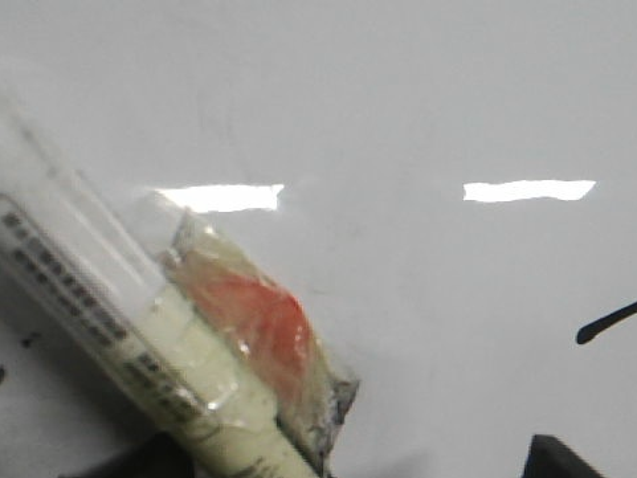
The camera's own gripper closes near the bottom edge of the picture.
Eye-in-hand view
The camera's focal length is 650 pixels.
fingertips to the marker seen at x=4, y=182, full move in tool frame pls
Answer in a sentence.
It needs 41 mm to the left, 57 mm up and 20 mm back.

